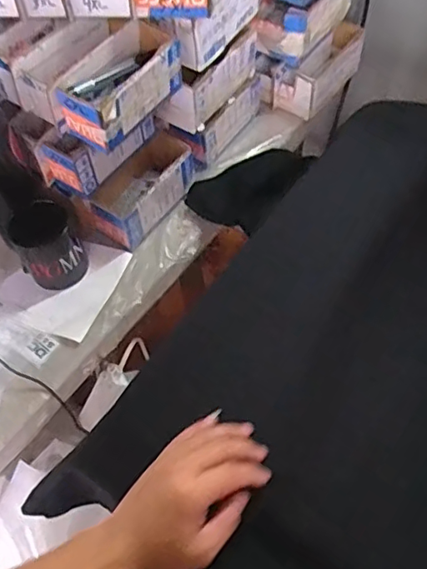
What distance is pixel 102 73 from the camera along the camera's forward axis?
68.6 centimetres

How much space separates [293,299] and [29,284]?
38.1cm

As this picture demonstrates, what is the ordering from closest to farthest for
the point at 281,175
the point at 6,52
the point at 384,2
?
the point at 6,52 → the point at 281,175 → the point at 384,2

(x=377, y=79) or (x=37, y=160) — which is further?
(x=377, y=79)

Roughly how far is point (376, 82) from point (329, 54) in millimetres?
104

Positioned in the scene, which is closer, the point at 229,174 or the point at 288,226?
the point at 288,226

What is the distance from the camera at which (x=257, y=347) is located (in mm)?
599

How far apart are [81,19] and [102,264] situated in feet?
1.007

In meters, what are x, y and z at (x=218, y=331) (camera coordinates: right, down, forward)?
(0.005, 0.051, 0.592)

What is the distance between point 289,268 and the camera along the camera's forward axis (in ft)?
1.991

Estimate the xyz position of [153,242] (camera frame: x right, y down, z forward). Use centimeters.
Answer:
(-8.6, -6.0, 80.0)

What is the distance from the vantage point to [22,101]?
682 mm

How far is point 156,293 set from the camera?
0.775 meters

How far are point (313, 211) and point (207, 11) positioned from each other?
27.7 cm

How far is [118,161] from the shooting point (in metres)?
0.762

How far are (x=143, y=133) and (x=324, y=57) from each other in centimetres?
36.5

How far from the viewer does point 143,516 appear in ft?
1.374

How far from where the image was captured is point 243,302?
1.955 ft

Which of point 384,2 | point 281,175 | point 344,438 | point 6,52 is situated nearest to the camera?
point 344,438

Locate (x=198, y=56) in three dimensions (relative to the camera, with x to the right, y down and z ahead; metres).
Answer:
(-0.020, -0.298, 0.734)

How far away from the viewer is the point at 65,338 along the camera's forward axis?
71.9 cm

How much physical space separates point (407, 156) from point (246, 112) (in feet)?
1.015

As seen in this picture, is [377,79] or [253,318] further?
[377,79]
